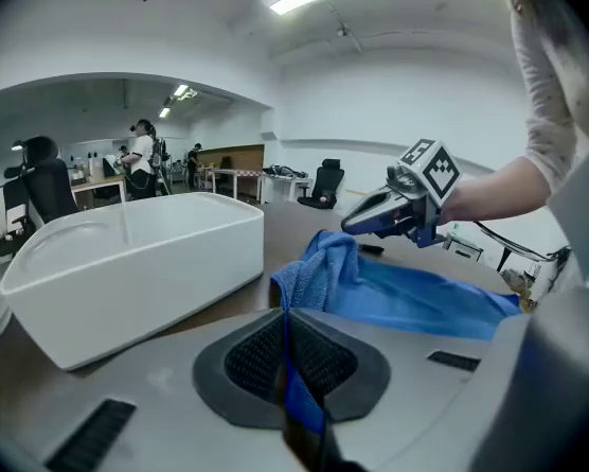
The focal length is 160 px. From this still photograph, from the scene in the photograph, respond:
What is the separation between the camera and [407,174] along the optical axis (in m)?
0.22

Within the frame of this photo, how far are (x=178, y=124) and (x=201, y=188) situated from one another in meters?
2.54

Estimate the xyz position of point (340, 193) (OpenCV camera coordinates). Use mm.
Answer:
(782, -711, 2619)

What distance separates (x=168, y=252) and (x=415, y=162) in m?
0.30

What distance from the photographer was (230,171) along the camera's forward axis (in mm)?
3346

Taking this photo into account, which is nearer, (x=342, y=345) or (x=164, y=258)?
(x=342, y=345)

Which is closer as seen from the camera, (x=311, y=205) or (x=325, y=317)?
(x=325, y=317)

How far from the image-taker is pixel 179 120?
3925mm

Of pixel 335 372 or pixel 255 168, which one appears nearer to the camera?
pixel 335 372

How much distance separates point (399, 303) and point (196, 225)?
1.134 feet

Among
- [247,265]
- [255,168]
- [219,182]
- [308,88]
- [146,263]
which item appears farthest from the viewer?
[219,182]

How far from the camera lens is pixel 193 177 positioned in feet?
14.68

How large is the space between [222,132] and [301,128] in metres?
2.62

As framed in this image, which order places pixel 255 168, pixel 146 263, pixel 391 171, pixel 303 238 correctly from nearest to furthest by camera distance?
1. pixel 146 263
2. pixel 391 171
3. pixel 303 238
4. pixel 255 168

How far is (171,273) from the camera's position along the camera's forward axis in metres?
0.11

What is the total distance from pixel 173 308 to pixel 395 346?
16.1cm

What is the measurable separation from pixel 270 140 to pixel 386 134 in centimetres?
220.4

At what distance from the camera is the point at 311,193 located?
9.005 ft

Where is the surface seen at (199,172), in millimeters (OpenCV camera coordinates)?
(-3020, -2046, 4420)

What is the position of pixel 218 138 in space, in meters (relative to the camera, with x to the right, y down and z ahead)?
(-2.170, -2.849, 3.915)

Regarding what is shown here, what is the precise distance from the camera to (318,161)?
2.69 metres

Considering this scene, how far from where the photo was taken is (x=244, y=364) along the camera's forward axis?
0.221 ft

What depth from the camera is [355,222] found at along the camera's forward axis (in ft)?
0.79
